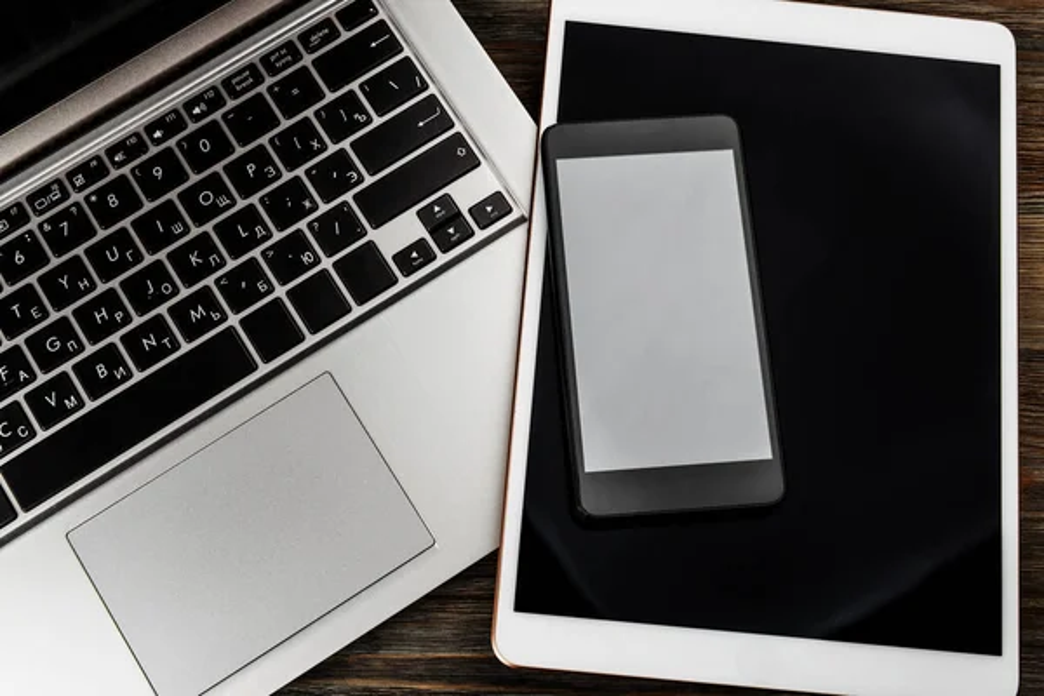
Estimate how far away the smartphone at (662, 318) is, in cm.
47.1
